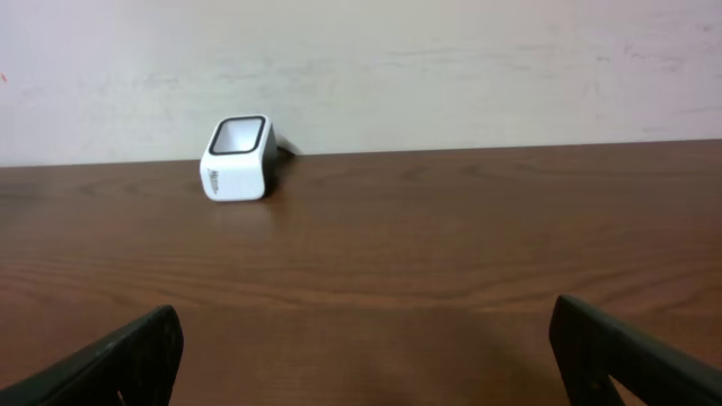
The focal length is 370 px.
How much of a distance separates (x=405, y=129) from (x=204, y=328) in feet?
1.330

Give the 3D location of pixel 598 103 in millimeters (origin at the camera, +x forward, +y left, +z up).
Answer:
(527, -350, 143)

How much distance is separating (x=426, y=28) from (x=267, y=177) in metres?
0.303

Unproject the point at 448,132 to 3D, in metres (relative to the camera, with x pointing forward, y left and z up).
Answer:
(0.575, -0.143, 0.108)

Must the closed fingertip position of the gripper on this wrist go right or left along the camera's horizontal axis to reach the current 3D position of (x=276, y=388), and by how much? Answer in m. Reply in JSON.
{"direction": "left", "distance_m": 0.057}

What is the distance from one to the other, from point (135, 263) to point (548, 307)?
41.8 centimetres

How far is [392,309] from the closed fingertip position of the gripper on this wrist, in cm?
22.7

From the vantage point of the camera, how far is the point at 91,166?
67.5 cm

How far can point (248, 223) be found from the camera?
1.481ft

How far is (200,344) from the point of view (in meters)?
0.300

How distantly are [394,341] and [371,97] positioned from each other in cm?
38.7

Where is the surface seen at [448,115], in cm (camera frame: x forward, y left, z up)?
(56.2, -13.9, 13.2)

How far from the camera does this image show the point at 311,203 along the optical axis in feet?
1.574

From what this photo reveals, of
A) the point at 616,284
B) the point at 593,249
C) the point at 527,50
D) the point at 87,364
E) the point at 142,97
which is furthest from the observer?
the point at 142,97

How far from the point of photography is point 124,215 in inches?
19.67

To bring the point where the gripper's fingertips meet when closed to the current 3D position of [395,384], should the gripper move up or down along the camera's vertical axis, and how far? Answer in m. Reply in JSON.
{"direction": "down", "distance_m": 0.092}

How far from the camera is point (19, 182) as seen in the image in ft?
2.102

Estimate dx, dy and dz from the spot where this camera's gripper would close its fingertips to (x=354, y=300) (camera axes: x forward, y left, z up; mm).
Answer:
(231, 2, -53)

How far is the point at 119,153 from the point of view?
2.194 ft

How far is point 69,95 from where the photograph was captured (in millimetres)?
621

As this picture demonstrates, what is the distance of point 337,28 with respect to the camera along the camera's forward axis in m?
0.520

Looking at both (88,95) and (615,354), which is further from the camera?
(88,95)

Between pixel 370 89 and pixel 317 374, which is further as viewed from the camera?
pixel 370 89

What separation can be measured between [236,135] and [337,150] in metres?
0.169

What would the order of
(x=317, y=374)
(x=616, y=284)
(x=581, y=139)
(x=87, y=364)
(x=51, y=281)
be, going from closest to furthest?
(x=87, y=364) < (x=317, y=374) < (x=616, y=284) < (x=51, y=281) < (x=581, y=139)

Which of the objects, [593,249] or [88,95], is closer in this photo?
[593,249]

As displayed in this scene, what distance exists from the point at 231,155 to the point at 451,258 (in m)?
0.311
